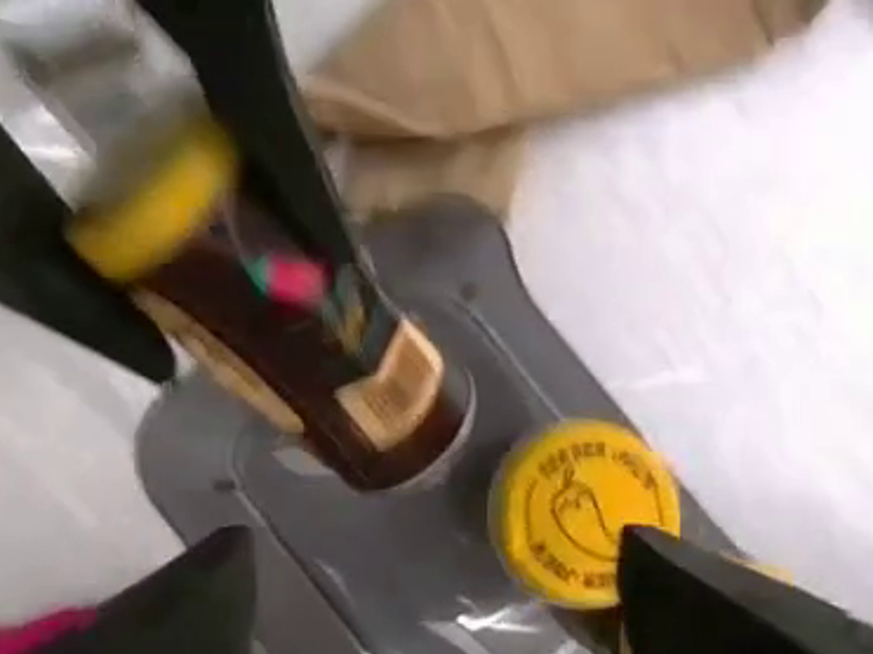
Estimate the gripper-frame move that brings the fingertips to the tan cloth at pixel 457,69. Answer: 2.4 centimeters right; 8.3 centimeters up; 23.7 centimeters forward
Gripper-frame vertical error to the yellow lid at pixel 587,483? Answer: 2.6 centimeters down
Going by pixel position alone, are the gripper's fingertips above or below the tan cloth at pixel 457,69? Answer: below
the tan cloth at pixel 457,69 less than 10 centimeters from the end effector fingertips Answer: no
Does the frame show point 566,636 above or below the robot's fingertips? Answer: below
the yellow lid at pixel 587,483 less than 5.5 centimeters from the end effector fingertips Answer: no
